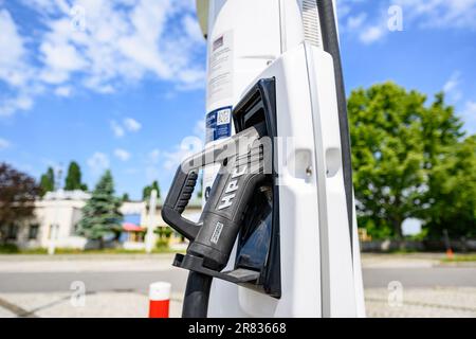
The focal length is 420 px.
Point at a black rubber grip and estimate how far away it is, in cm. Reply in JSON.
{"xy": [186, 192], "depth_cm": 90.9}
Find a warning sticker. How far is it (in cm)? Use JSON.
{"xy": [220, 68], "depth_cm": 100.9}
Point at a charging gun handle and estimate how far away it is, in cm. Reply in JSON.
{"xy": [181, 203], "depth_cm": 90.7}
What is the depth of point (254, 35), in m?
0.990
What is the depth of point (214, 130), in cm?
100.8
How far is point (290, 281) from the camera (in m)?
0.874
